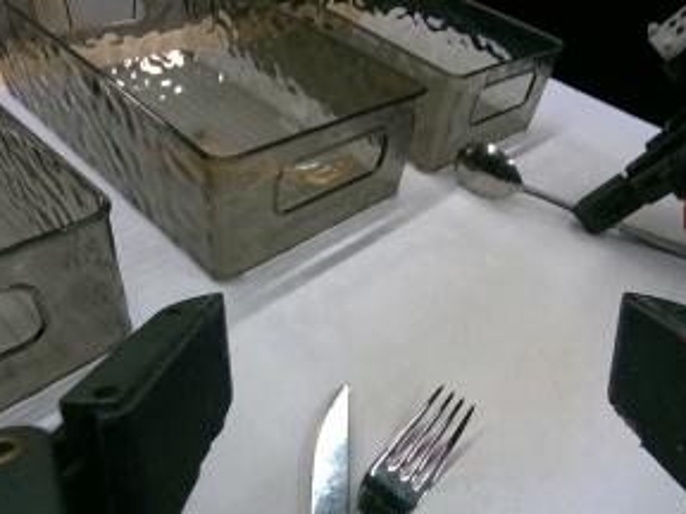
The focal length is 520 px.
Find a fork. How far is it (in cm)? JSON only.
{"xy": [401, 479], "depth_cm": 21.2}
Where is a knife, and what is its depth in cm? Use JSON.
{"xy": [329, 477], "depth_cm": 20.8}
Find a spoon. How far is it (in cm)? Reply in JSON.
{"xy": [487, 174], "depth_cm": 36.7}
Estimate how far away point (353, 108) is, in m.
0.355
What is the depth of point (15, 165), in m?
0.241
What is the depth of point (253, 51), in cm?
40.6
